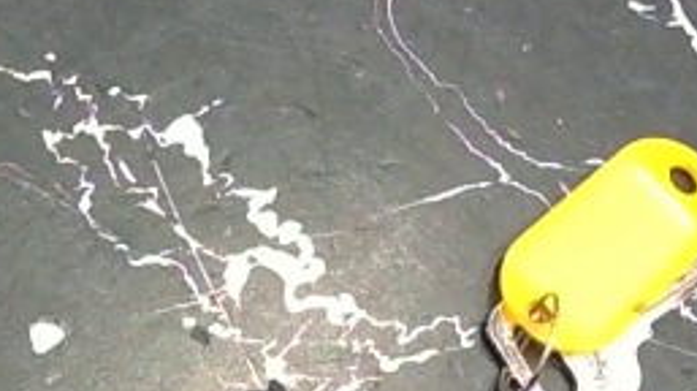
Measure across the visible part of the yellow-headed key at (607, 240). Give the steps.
Physical span ≈ 2.2 cm
Endpoints: (567, 196), (660, 298)
Apparent span = √((660 − 567)² + (298 − 196)²) = 138 px
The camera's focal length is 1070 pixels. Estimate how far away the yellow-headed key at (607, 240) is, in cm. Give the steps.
Depth = focal length × physical span ÷ apparent span = 1070 × 2.2 ÷ 138 = 17.1 cm
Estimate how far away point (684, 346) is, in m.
0.176
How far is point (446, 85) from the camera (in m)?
0.178
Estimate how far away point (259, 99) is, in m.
0.167
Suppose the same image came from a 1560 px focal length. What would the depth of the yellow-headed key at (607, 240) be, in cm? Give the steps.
Depth = focal length × physical span ÷ apparent span = 1560 × 2.2 ÷ 138 = 24.9 cm
